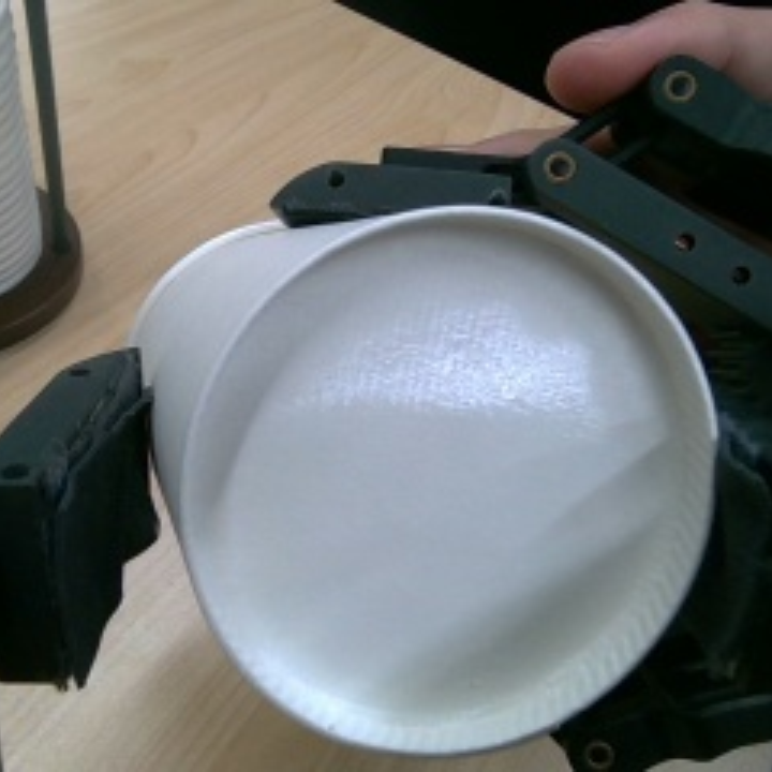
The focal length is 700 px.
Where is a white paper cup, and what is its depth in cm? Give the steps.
Location: (432, 416)
Opposite edges: (176, 523), (714, 424)
Span in pixels = sqrt((714 - 176)^2 + (523 - 424)^2) = 547 px
Physical span ≈ 5.8 cm
Distance from the camera = focal length * physical span / span in pixels = 700 * 5.8 / 547 = 7.4 cm
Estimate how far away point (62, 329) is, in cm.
27.9
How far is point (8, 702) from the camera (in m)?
0.19
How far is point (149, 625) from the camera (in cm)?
21.2
